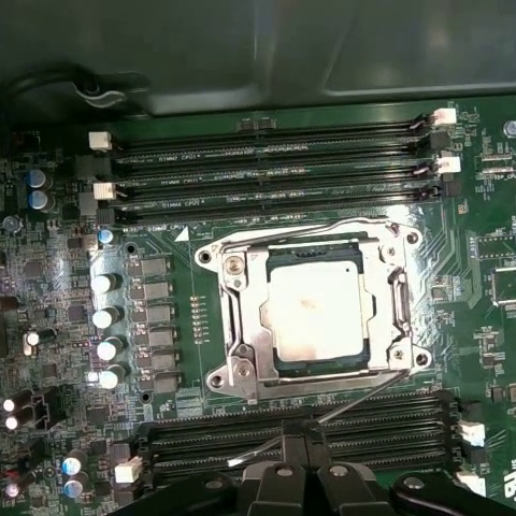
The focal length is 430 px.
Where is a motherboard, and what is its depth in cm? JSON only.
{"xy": [511, 375], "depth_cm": 19.9}
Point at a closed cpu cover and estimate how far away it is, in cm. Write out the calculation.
Position in the image: (252, 324)
Edge pixels: (223, 320), (407, 298)
Span in pixels = √((407 - 223)² + (320 - 298)²) = 185 px
Physical span ≈ 8.2 cm
Distance from the camera = focal length × physical span / span in pixels = 430 × 8.2 / 185 = 19.1 cm
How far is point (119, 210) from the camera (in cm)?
17.7
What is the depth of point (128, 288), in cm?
18.7
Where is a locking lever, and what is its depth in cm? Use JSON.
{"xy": [359, 401], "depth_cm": 19.3}
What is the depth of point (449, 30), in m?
0.139
